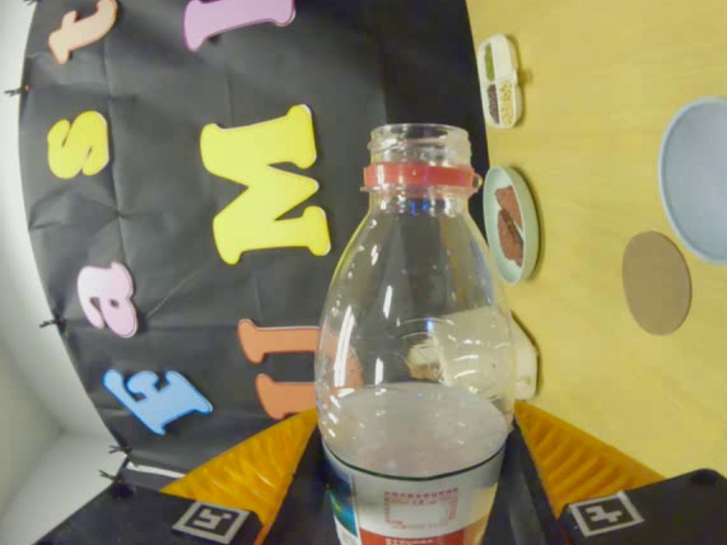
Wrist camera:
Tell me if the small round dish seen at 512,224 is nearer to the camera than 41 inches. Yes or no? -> yes
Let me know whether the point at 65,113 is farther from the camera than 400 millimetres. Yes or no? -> yes
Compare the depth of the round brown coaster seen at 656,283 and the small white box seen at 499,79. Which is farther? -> The more distant is the small white box.
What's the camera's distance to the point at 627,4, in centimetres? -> Close to 22.1 centimetres.
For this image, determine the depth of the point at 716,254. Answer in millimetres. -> Roughly 106 millimetres from the viewpoint.
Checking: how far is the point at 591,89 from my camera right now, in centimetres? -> Close to 33.2 centimetres.
